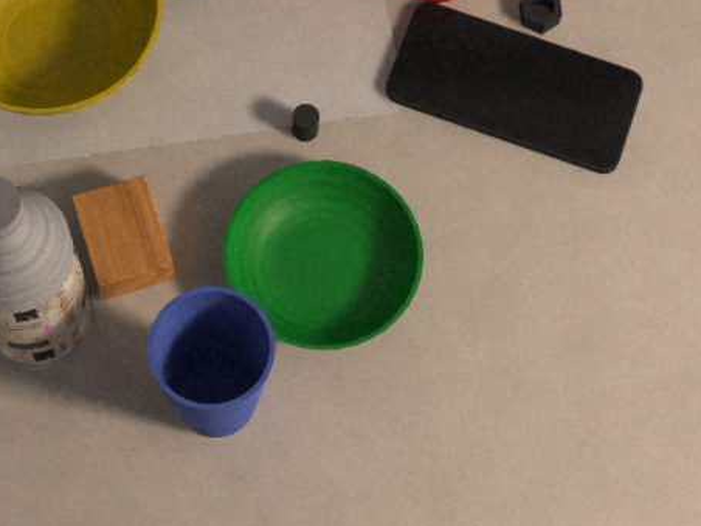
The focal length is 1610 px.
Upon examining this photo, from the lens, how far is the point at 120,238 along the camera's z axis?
98.2cm

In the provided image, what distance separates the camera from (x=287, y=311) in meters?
0.997

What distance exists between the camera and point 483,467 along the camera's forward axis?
0.978 m

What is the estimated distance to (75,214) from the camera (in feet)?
3.334

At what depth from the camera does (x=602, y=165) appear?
1.037m

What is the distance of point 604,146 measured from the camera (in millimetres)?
1042

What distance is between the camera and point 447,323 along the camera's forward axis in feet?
3.301
